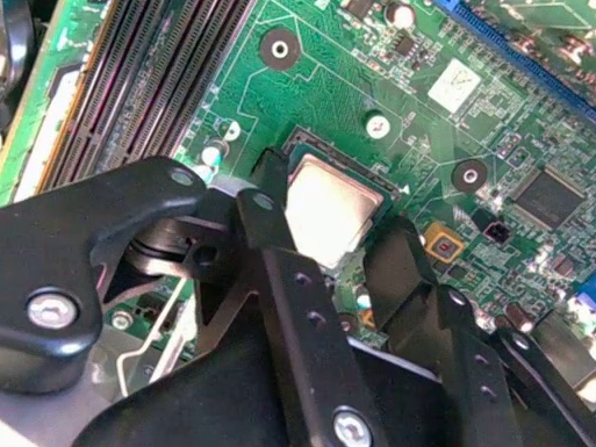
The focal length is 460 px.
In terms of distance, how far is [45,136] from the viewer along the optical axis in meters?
0.128

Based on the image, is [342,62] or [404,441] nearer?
[404,441]

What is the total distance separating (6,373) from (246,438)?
33 mm

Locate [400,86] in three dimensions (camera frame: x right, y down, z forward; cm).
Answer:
(3.2, -4.3, 14.4)

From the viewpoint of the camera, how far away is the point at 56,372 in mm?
61

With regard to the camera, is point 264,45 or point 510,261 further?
point 510,261

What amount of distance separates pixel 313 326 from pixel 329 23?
0.096 m

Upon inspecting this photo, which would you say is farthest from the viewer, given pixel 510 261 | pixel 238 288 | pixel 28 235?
pixel 510 261

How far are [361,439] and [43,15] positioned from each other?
12.4 cm

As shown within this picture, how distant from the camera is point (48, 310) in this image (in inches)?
2.47

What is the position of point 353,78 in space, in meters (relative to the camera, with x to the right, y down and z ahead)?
(0.017, -0.045, 0.143)

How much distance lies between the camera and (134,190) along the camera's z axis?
93mm

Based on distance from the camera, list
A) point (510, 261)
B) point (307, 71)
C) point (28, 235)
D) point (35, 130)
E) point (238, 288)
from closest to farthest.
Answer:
point (28, 235) < point (238, 288) < point (35, 130) < point (307, 71) < point (510, 261)

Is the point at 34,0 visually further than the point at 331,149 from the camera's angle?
No

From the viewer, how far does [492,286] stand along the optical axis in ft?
0.582

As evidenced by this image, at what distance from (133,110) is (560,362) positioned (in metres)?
0.173

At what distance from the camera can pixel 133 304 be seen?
0.590ft

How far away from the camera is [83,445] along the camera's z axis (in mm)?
54

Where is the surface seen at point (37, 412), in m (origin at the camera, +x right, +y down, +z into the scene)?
(-0.035, 0.025, 0.060)

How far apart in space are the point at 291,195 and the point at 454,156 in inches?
2.23

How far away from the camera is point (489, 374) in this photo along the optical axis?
9.2cm

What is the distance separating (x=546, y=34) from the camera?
0.099 m

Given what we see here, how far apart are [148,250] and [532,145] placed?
0.127 metres
